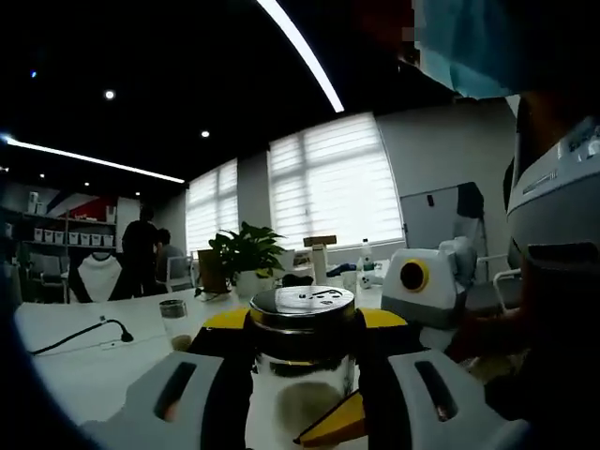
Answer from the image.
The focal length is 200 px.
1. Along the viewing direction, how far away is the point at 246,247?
The point at 246,247 sits about 894 mm away.
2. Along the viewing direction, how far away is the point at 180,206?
The point at 180,206 sits about 3929 mm away.
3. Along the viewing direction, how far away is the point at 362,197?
The point at 362,197 sits about 2321 mm away.
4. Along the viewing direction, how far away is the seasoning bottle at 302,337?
The seasoning bottle at 302,337 sits about 74 mm away.
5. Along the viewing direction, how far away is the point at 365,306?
The point at 365,306 sits about 562 mm away.
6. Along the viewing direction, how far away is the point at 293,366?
The point at 293,366 sits about 73 mm away.
